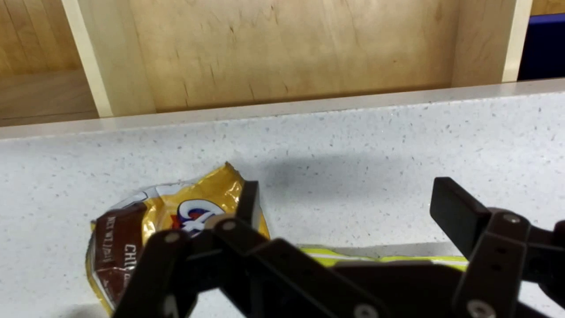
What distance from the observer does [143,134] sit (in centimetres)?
22.5

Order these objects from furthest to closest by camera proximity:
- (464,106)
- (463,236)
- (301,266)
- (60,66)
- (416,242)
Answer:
(60,66)
(416,242)
(464,106)
(463,236)
(301,266)

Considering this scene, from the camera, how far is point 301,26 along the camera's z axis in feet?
1.12

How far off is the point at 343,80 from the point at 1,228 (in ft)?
1.12

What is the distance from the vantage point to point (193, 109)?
37.3 cm

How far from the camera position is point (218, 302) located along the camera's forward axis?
0.29 metres

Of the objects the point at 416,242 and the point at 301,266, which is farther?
the point at 416,242

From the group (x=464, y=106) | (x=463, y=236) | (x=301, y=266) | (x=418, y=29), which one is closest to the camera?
(x=301, y=266)

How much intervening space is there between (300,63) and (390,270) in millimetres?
295

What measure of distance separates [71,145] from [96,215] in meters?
0.06

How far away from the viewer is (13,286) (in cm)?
28.6

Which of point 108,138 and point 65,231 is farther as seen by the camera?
point 65,231

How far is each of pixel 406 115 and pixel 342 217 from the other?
3.54 inches

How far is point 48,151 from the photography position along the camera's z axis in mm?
232

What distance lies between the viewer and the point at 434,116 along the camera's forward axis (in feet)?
0.73

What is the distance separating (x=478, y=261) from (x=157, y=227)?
0.18m

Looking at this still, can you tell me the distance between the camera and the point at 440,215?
153 mm

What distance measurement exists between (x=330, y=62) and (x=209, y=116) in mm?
180

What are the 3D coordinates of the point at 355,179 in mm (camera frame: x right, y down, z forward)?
(52, 16, 239)

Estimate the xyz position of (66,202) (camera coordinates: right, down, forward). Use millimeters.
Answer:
(-168, 34, 250)

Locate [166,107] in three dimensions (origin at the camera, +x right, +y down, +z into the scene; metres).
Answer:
(-0.137, -0.059, 0.373)

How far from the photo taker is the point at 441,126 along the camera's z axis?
0.22 meters

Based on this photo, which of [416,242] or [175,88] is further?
[175,88]
